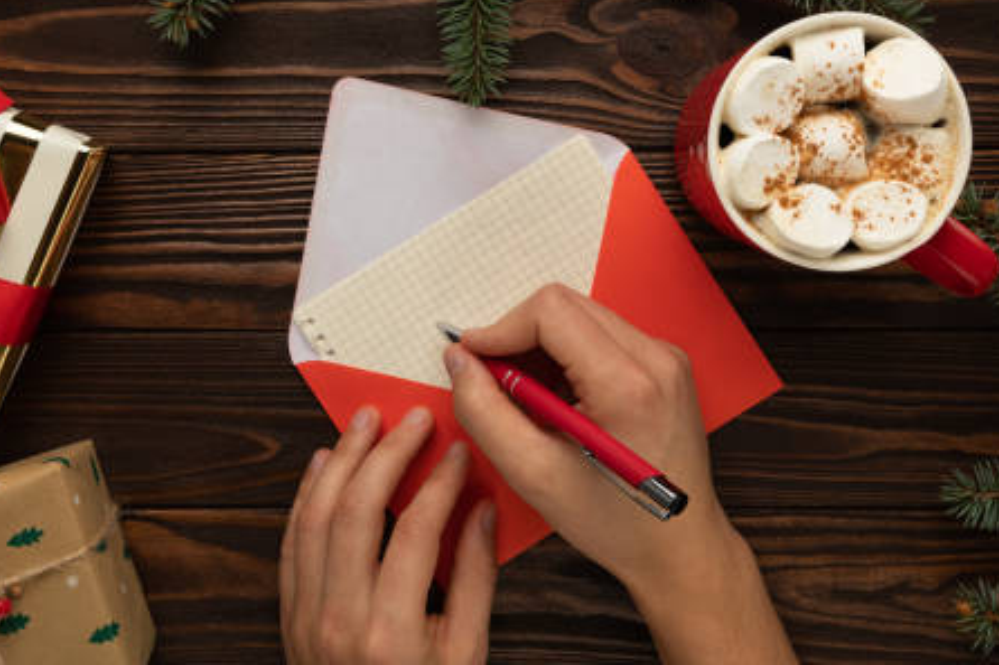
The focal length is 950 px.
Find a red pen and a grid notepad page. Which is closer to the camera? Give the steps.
Red pen: at (587, 439), depth ≈ 33.0 cm
Grid notepad page: at (467, 267), depth ≈ 40.9 cm
Depths: 33.0 < 40.9
Closer to the camera: red pen
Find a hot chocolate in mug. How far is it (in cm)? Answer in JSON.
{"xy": [867, 122], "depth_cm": 35.8}
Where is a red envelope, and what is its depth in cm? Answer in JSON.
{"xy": [446, 173], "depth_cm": 41.1}
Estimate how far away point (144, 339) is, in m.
0.41
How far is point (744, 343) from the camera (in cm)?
40.8
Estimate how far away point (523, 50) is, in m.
0.41
